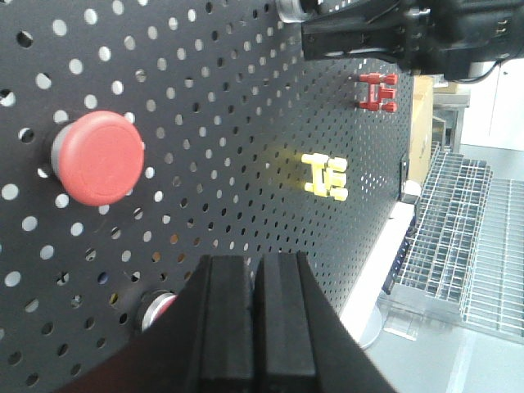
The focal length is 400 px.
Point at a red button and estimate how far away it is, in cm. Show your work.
Pixel: (100, 157)
Edge pixels: (61, 182), (139, 134)
Size in the image = sqrt((139 - 61)^2 + (182 - 134)^2) = 92 px
Physical size ≈ 4.2 cm
Depth = focal length * physical size / size in the image = 400 * 4.2 / 92 = 18.3 cm
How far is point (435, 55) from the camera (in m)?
0.251
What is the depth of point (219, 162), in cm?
28.2
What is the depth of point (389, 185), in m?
0.692
